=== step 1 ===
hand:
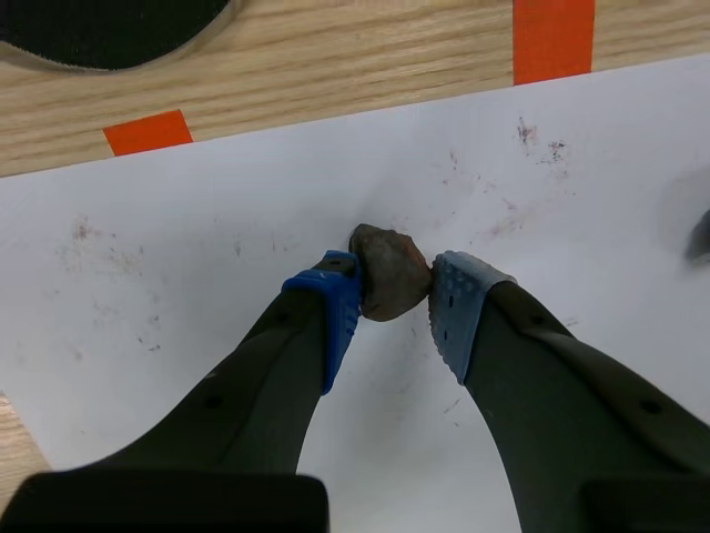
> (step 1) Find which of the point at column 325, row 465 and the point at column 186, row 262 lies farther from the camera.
point at column 325, row 465
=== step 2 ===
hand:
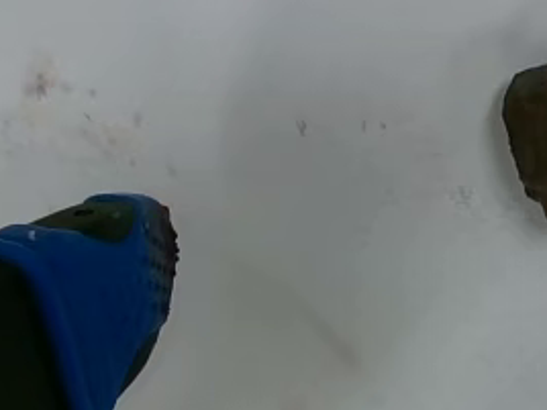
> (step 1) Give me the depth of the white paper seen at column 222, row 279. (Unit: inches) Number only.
4.9
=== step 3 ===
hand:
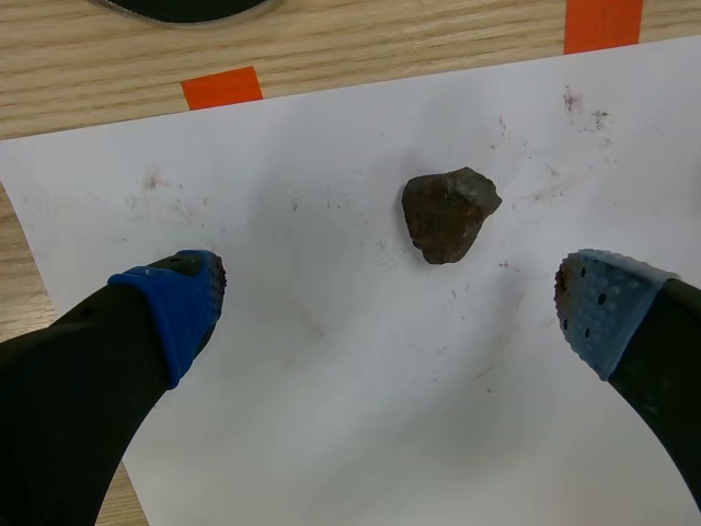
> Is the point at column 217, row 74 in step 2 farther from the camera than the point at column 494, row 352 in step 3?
No
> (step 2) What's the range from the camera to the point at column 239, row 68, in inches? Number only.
5.1
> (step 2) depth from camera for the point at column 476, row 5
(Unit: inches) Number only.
4.7
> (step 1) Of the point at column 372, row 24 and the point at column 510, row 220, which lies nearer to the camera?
point at column 372, row 24
